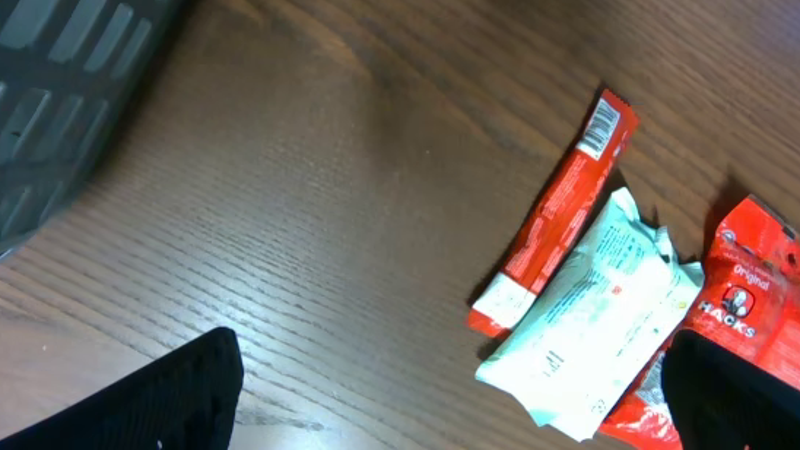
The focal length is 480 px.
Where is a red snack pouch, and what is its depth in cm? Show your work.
Pixel: (551, 230)
Edges: (487, 334), (626, 104)
Span in pixels = sqrt((626 - 487)**2 + (334 - 104)**2) = 269 px
True span ~ 15.4 cm
Depth = focal length * true span / span in pixels = 480 * 15.4 / 269 = 27.5 cm
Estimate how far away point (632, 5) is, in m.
0.281
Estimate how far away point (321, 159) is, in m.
0.252
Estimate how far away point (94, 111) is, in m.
0.183
